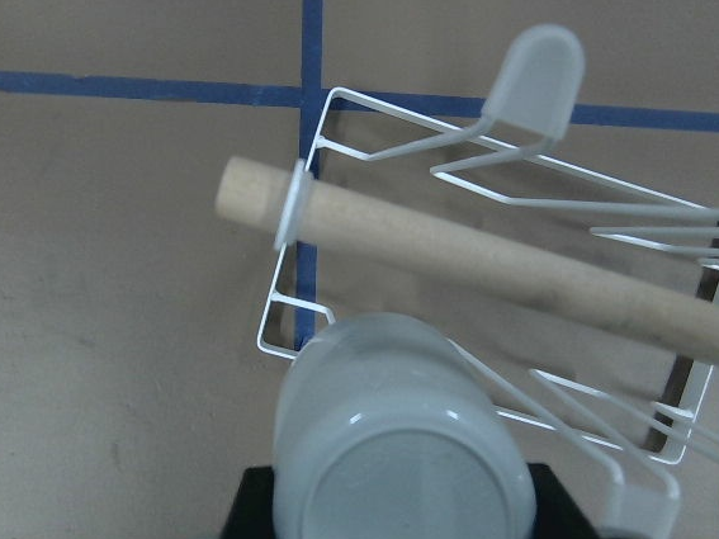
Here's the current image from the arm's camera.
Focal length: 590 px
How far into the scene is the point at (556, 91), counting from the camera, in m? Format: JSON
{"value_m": 0.141}
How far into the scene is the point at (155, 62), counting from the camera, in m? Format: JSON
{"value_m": 0.282}
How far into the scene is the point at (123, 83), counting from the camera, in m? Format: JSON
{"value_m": 0.281}
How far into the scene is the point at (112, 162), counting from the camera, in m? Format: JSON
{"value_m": 0.283}
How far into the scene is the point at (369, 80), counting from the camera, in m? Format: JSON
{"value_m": 0.290}
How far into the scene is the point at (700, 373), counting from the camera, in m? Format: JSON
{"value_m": 0.313}
